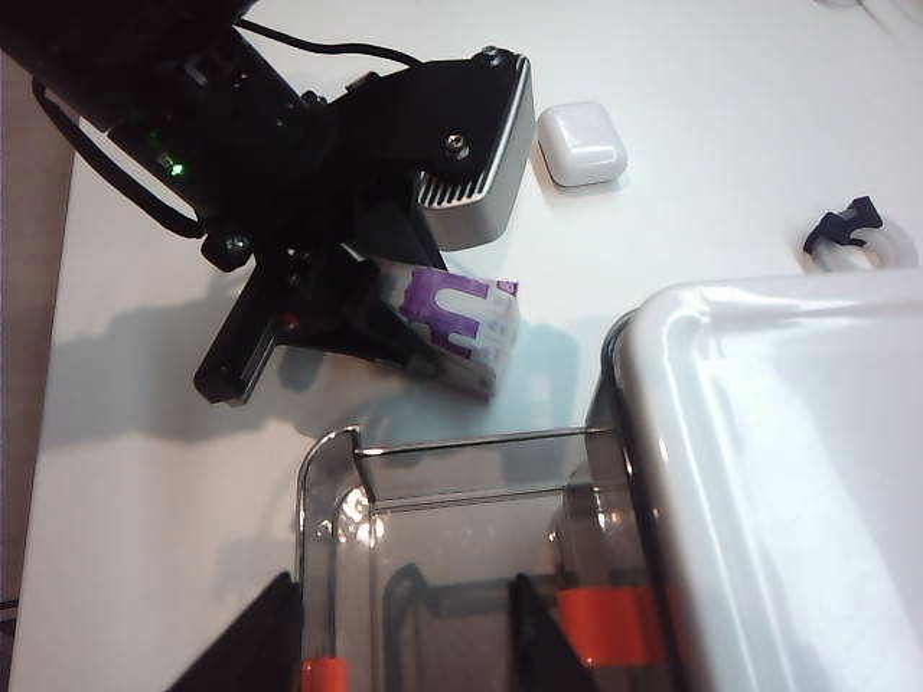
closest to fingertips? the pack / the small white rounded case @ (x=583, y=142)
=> The pack.
